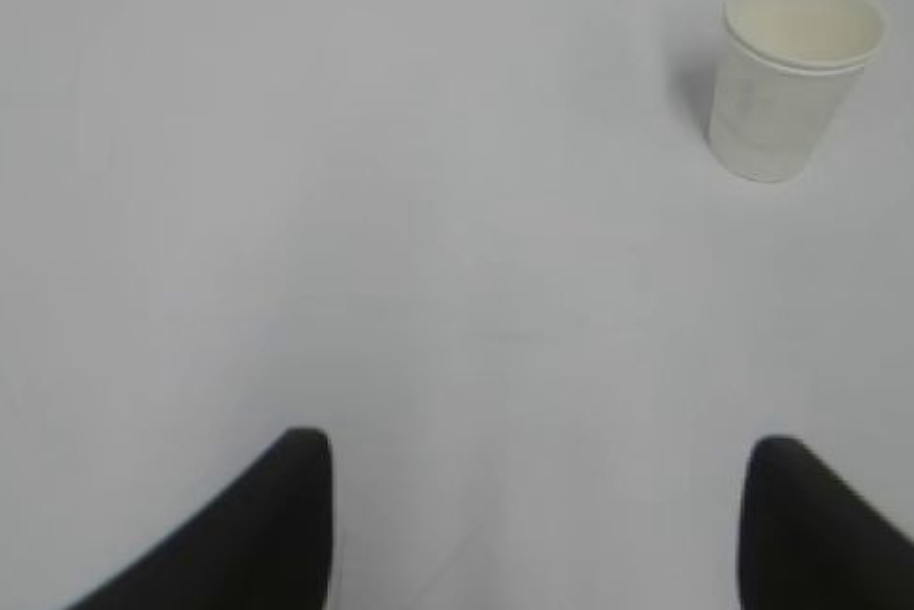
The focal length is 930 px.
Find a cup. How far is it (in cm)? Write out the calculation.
Location: (806, 31)
Edges: (728, 37), (837, 107)
Size in the image = sqrt((837 - 728)^2 + (107 - 37)^2) = 130 px
True size: about 6.0 cm
Distance = focal length * true size / size in the image = 930 * 6.0 / 130 = 42.9 cm
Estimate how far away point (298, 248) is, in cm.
42.4
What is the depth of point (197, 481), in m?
0.35
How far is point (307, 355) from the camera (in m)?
0.39
